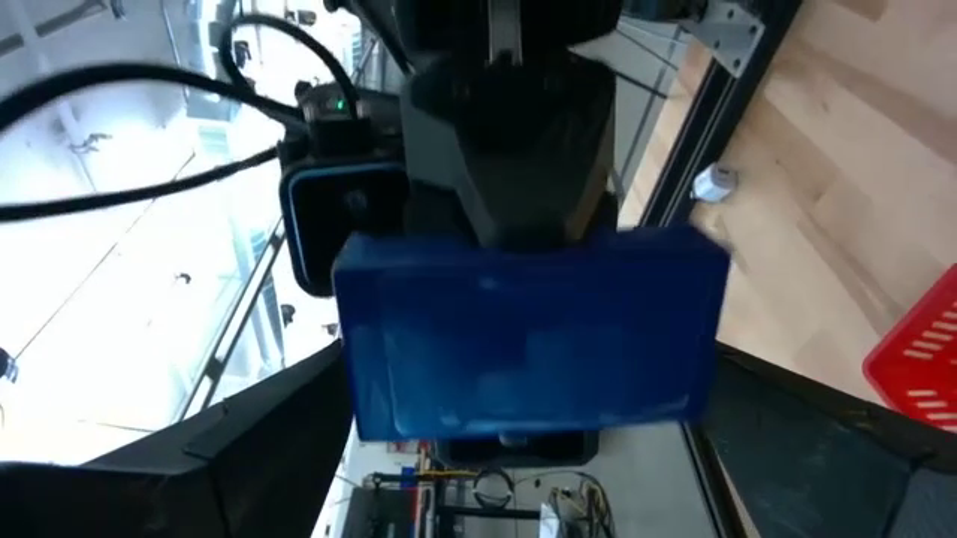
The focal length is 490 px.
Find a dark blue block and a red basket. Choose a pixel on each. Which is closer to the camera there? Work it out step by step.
Dark blue block: at (557, 341), depth ≈ 7.8 cm
Red basket: at (912, 360), depth ≈ 25.3 cm
Comparison: 7.8 < 25.3
Closer: dark blue block
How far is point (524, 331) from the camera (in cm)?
7.8
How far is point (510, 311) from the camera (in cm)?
7.7
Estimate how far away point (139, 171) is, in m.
3.279
